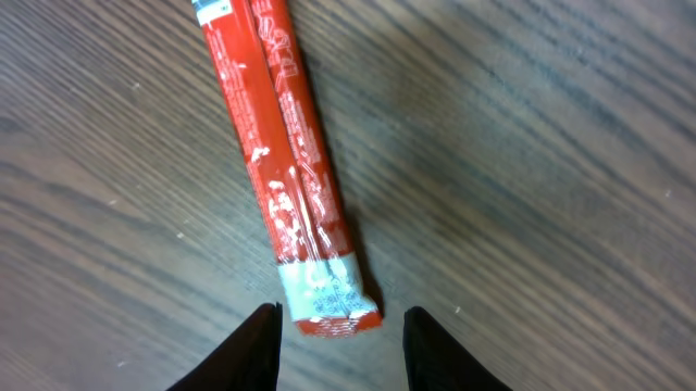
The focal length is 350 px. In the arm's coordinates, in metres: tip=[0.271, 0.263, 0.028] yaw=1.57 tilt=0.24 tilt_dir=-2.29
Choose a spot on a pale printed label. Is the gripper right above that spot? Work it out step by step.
Pale printed label: at (322, 284)
Spot straight below the gripper: (359, 276)
Error right in the picture ≈ -0.012 m
Error up in the picture ≈ -0.003 m
Picture right, in the arm's axes = (cos(yaw), sin(yaw)) = (cos(1.57), sin(1.57)) = (0.001, 1.000)
Picture up, in the arm's axes = (-sin(yaw), cos(yaw)) = (-1.000, 0.001)
Move = error right × picture right + error up × picture up = -0.012 × (0.001, 1.000) + (-0.003) × (-1.000, 0.001) = (0.003, -0.012) m
New position = tip + move = (0.271, 0.263) + (0.003, -0.012) = (0.274, 0.251) m
Length of the move = √(0.003² + (-0.012)²) = 0.012 m
Lined up (within 0.02 m)? 0.012 < 0.02, so yes
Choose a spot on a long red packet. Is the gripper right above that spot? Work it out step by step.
Long red packet: at (250, 37)
Spot straight below the gripper: (359, 276)
Error right in the picture ≈ -0.035 m
Error up in the picture ≈ 0.076 m
Picture right, in the arm's axes = (cos(yaw), sin(yaw)) = (cos(1.57), sin(1.57)) = (0.001, 1.000)
Picture up, in the arm's axes = (-sin(yaw), cos(yaw)) = (-1.000, 0.001)
Move = error right × picture right + error up × picture up = -0.035 × (0.001, 1.000) + 0.076 × (-1.000, 0.001) = (-0.076, -0.035) m
New position = tip + move = (0.271, 0.263) + (-0.076, -0.035) = (0.195, 0.228) m
Length of the move = √((-0.076)² + (-0.035)²) = 0.084 m
Lined up (within 0.02 m)? 0.084 ≥ 0.02, so no
